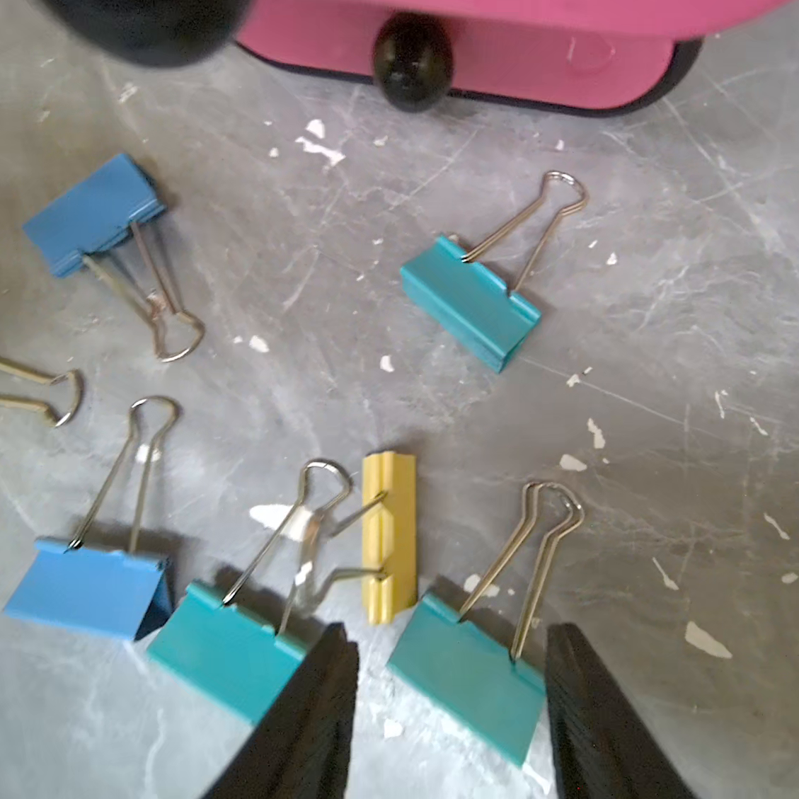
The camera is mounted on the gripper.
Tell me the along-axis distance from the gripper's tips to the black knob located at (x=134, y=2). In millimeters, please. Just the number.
8
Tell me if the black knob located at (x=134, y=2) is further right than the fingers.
no
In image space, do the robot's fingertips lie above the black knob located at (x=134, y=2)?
no
